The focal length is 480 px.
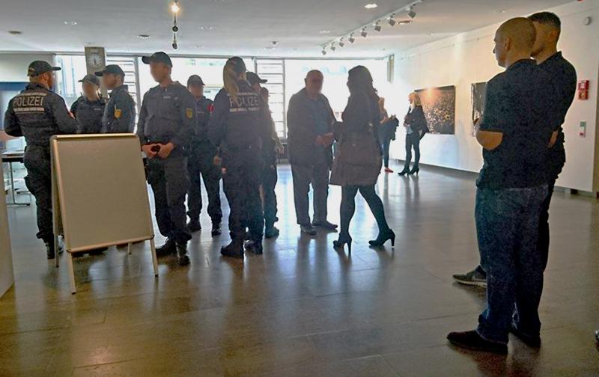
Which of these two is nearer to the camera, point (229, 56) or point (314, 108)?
point (314, 108)

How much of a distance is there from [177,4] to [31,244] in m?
4.19

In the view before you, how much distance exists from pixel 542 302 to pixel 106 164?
3172mm

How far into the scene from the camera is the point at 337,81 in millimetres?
14273

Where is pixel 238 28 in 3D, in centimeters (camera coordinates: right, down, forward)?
(-119, -311, 925)

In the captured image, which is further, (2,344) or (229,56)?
(229,56)

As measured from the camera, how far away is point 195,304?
310 centimetres

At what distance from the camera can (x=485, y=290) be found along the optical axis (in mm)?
3264

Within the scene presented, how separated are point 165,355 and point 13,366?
74 centimetres

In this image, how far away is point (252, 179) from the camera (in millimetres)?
4090

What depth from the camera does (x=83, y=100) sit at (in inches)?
181

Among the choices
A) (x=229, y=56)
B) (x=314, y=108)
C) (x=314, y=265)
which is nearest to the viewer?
(x=314, y=265)

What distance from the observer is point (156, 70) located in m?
3.88

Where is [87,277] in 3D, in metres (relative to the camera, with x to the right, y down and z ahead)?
(-1.64, 0.69, 3.68)

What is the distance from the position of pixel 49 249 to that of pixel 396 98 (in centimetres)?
1062

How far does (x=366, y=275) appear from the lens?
3.58 metres

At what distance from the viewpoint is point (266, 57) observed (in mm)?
13656

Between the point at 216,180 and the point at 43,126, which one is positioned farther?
the point at 216,180

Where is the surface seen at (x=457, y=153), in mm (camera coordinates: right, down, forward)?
(3362, -743, 10156)

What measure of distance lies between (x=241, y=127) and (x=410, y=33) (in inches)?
279

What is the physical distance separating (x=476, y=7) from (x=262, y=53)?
22.2 ft

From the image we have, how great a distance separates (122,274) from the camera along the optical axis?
12.3ft

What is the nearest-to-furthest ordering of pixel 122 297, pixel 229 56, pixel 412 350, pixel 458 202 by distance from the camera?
1. pixel 412 350
2. pixel 122 297
3. pixel 458 202
4. pixel 229 56
